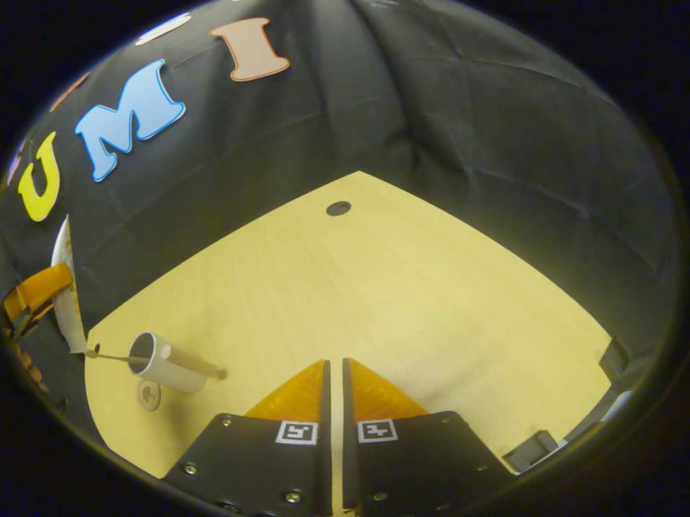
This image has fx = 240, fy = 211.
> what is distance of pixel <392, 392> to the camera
9.7 centimetres
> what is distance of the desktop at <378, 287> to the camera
29.9 centimetres
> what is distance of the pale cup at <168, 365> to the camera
18.9 centimetres
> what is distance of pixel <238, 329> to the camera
30.2 centimetres
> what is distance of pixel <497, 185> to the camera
37.8 centimetres
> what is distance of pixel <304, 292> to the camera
32.6 centimetres
